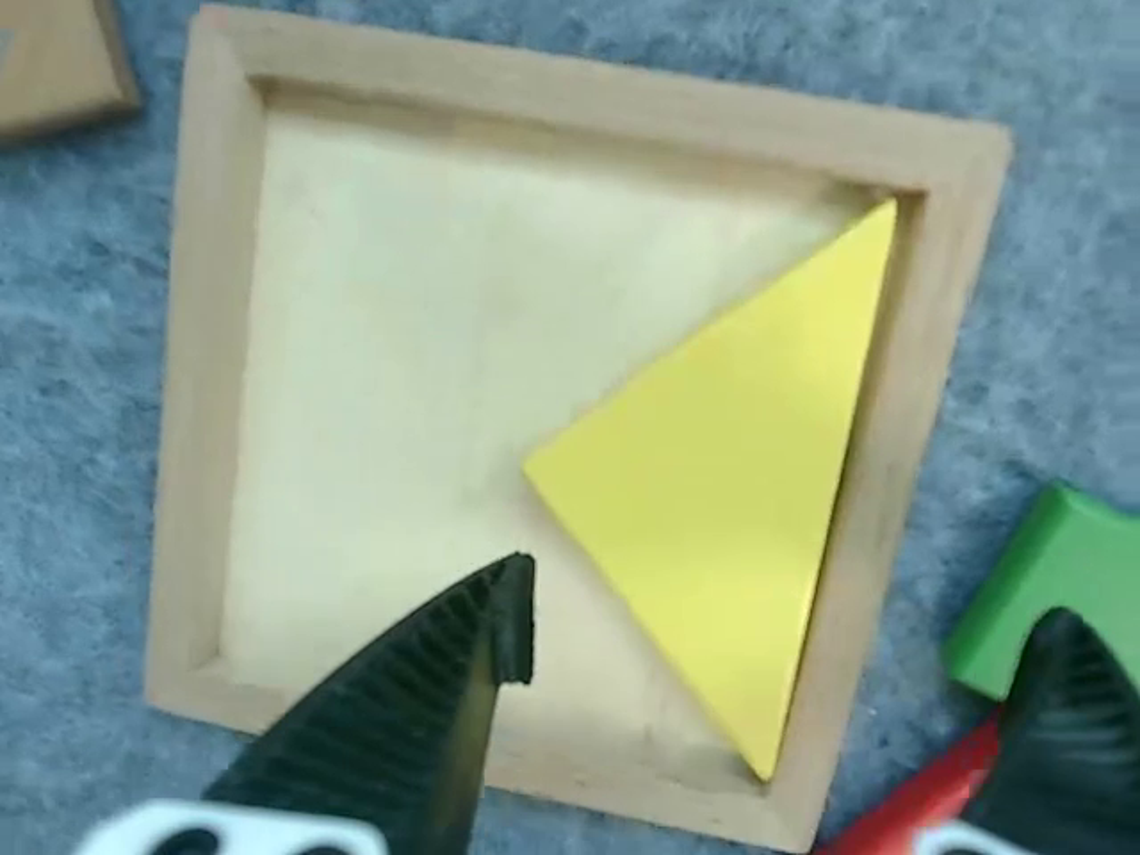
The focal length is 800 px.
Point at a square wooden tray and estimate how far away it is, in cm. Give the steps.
Location: (588, 109)
Edges: (166, 373), (910, 490)
Span in the image = sqrt((910 - 166)**2 + (490 - 373)**2) = 753 px
Actual span ~ 12.3 cm
Depth = focal length * actual span / span in the image = 800 * 12.3 / 753 = 13.1 cm
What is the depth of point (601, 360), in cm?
13.1
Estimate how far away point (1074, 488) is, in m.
0.128
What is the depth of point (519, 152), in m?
0.127
